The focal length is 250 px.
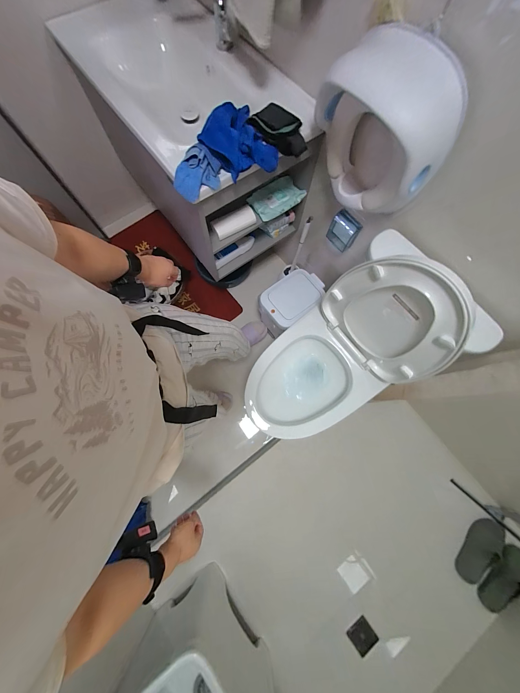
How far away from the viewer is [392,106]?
18.25 inches

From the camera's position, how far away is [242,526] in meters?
1.193

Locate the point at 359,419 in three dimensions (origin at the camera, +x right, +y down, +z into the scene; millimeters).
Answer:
(525, 378, 1373)

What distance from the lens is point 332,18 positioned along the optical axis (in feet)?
1.809

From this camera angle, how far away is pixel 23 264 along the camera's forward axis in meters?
0.183

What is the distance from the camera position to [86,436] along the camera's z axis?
0.658 feet

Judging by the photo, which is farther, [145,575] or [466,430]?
[466,430]

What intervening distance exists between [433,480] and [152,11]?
210.3 cm

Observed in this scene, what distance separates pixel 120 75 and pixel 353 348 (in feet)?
3.997

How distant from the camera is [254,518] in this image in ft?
3.999

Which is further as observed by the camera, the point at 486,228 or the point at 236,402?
the point at 236,402

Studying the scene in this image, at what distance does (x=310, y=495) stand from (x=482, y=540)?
68.8 centimetres

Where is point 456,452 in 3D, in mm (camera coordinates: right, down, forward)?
(851, 456, 1154)

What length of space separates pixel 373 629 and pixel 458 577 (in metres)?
0.386

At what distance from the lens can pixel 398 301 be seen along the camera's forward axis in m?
0.660

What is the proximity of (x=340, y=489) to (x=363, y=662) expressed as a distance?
535mm

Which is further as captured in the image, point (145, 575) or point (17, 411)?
point (145, 575)

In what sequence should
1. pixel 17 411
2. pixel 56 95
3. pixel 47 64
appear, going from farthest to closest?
pixel 56 95, pixel 47 64, pixel 17 411

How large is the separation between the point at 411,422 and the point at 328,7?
1.466 m

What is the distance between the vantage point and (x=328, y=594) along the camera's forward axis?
110.3 cm

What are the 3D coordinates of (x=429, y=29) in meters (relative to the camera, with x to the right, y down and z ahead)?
(0.291, -0.552, 0.411)

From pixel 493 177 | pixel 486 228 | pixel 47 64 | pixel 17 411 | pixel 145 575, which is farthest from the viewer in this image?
pixel 47 64

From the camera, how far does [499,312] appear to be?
69.9cm
